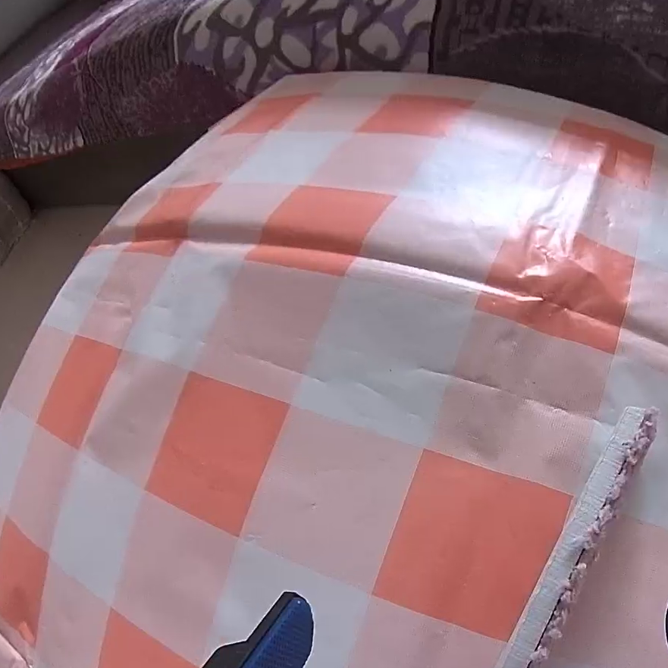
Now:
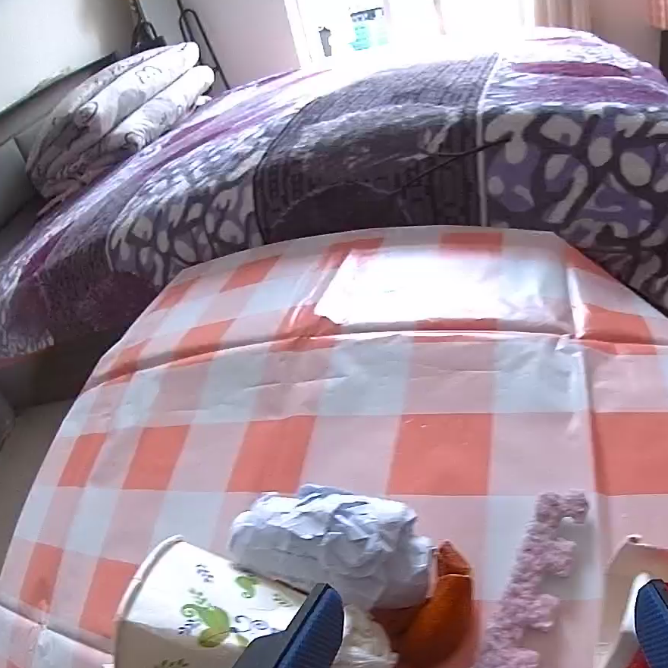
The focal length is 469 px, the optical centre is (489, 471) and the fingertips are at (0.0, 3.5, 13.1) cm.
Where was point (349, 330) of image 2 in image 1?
[639, 327]
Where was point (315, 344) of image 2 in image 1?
[573, 329]
